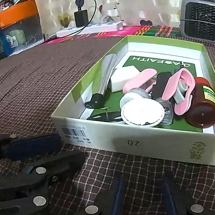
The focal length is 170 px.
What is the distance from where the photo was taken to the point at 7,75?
379 millimetres

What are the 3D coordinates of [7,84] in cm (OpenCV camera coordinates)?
(-23.2, -6.2, 33.7)

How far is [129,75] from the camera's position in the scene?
204mm

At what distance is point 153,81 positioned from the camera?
19.0 cm

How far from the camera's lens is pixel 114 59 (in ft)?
0.707

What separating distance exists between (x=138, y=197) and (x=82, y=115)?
107 millimetres

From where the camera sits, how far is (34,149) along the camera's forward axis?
138mm

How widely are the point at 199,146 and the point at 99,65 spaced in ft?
0.523

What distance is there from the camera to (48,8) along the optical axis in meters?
0.641

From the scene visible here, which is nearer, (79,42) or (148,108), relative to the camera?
(148,108)

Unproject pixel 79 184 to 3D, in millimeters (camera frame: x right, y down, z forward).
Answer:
(-24, 59, 123)

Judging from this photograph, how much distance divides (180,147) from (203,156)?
2.2 cm

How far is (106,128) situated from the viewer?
125mm

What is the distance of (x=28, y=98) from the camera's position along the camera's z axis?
0.835 ft

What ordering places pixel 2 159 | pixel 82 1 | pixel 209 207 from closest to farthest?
pixel 209 207, pixel 2 159, pixel 82 1

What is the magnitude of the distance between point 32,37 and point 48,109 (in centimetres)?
64.2

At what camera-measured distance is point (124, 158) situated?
5.32 inches

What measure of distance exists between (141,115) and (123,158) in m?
0.039

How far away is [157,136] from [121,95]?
100 mm

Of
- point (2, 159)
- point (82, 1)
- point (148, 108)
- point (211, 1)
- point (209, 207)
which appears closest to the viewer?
point (209, 207)

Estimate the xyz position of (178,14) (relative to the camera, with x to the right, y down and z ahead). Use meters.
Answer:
(0.232, -0.348, 0.508)

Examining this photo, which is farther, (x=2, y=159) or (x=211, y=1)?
(x=211, y=1)

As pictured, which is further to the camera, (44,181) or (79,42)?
(79,42)
